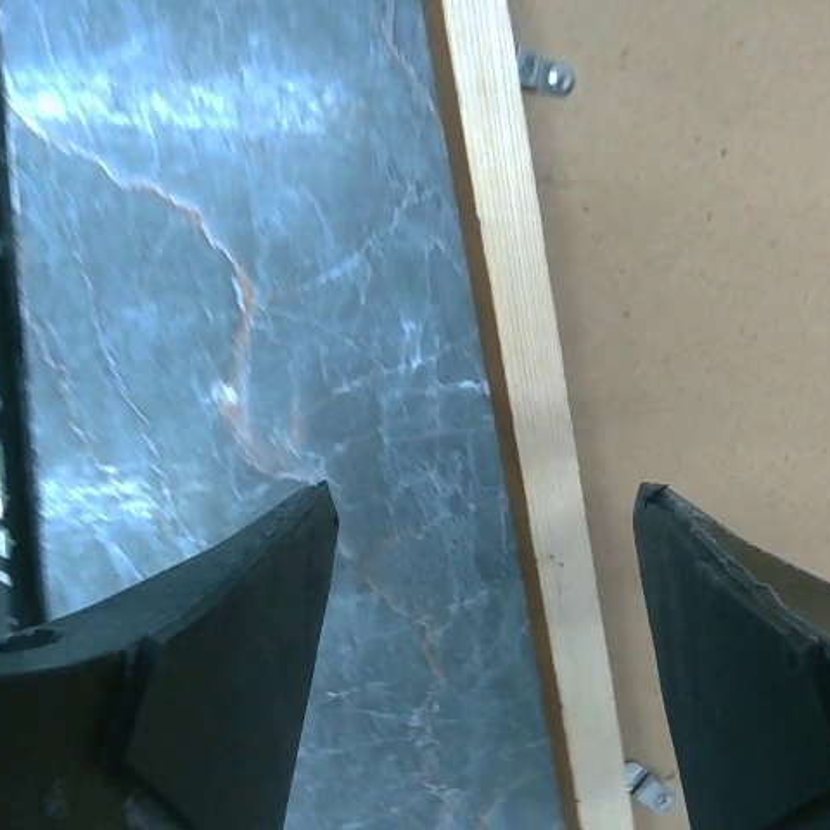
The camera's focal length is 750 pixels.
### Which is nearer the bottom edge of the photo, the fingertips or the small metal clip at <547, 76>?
the fingertips

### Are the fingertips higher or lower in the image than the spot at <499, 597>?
higher

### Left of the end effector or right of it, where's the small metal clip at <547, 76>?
right

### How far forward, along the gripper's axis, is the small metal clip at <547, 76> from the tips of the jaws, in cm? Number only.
9.7

